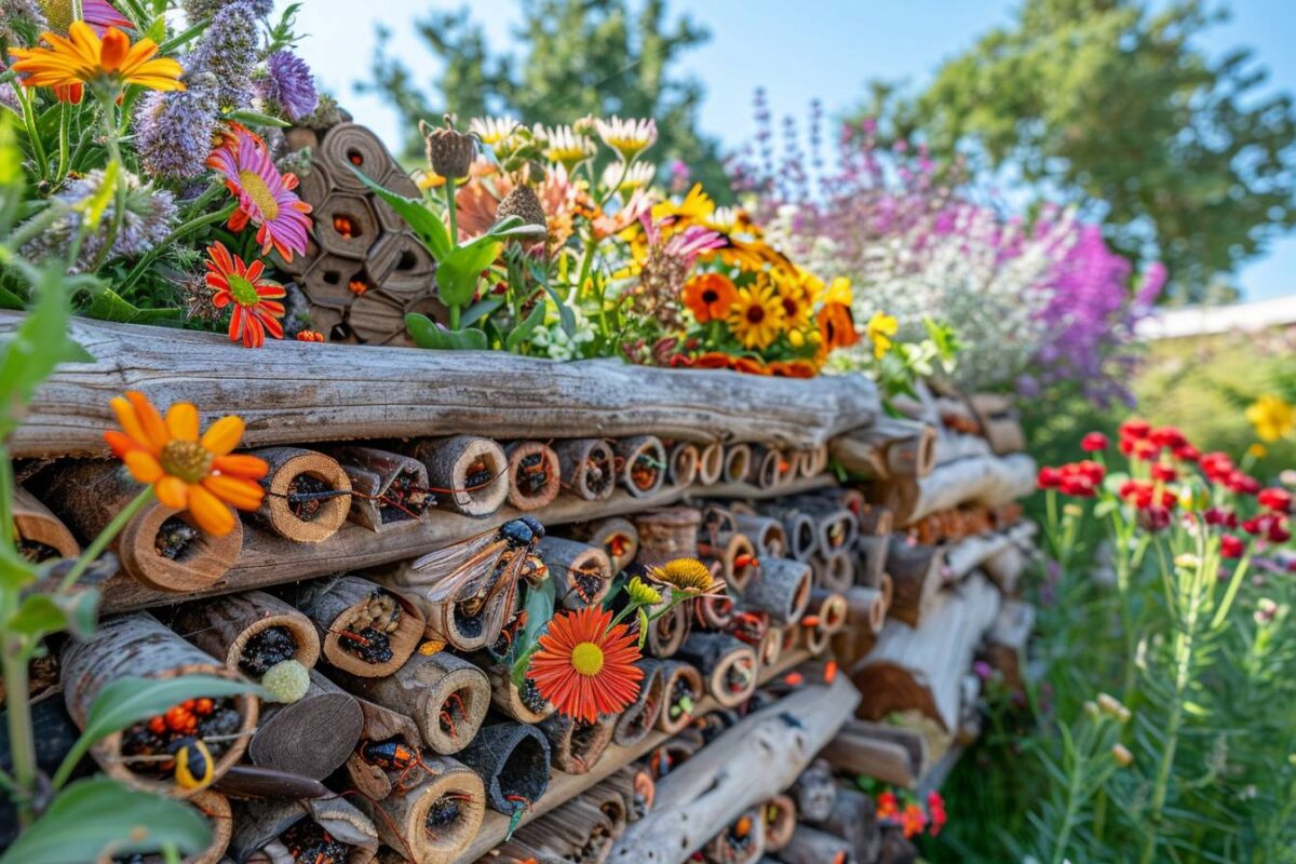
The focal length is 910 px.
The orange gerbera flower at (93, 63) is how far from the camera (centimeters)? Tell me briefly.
Measured from the camera, the orange gerbera flower at (93, 63) is 41.4 cm away.
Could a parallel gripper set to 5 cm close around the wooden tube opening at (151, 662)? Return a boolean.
false
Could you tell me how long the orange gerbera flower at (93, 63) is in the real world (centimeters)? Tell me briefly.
The longest measurement of the orange gerbera flower at (93, 63) is around 7.6 cm.
